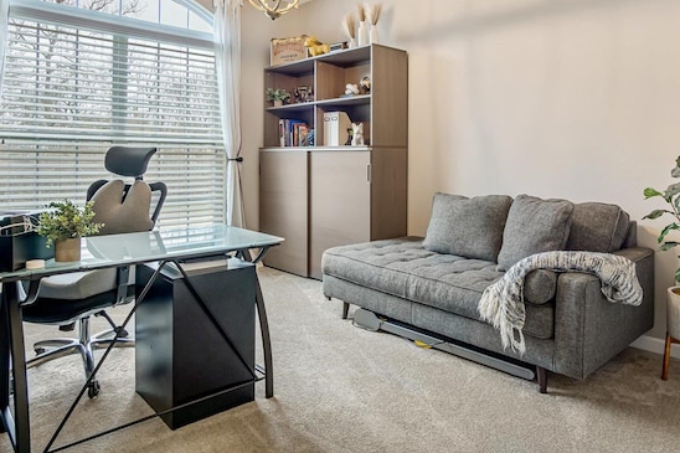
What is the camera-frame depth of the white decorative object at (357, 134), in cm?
410.9
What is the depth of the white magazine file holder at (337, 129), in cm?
434.4
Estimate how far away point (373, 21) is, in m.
4.391
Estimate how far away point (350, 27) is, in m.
4.500
